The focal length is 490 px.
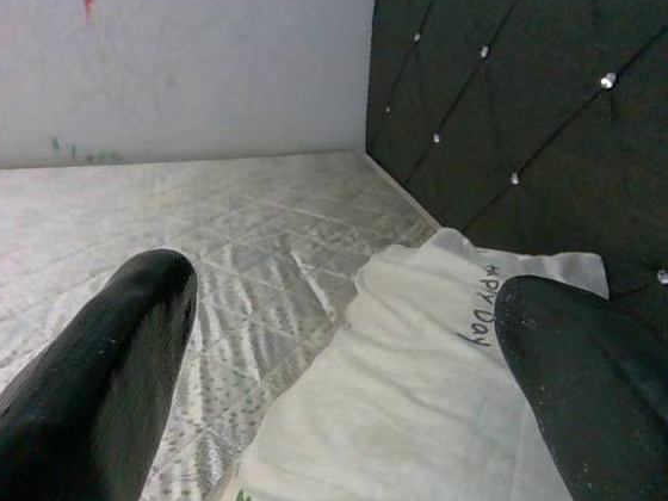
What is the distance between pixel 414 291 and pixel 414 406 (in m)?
0.171

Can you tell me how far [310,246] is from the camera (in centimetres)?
92.4

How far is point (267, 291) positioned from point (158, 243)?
264 mm

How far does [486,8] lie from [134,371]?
88.4 cm

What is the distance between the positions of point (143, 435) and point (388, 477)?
30.3 centimetres

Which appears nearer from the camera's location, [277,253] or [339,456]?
[339,456]

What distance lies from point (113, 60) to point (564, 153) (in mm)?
1037

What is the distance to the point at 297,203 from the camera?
108.5 centimetres

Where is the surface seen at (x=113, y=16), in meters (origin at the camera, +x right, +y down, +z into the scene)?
(-0.517, -0.551, 1.117)

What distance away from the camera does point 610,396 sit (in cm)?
7.0

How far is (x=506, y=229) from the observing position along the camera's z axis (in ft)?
2.648

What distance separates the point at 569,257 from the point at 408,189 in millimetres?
560

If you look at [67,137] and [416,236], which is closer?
[416,236]

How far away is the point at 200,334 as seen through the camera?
2.264 ft

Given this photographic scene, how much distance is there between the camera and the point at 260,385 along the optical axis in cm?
61.2

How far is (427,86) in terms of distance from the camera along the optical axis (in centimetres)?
101.0

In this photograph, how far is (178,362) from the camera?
9.7cm

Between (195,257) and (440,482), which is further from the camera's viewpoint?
(195,257)

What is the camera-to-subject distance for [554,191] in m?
0.695

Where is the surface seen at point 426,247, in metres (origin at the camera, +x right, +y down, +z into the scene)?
(0.118, -0.004, 0.626)

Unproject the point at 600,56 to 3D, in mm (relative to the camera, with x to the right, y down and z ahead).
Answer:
(324, -236, 598)

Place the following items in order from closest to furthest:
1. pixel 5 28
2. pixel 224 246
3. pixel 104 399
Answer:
pixel 104 399 < pixel 224 246 < pixel 5 28

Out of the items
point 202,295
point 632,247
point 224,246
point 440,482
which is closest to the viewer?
point 440,482
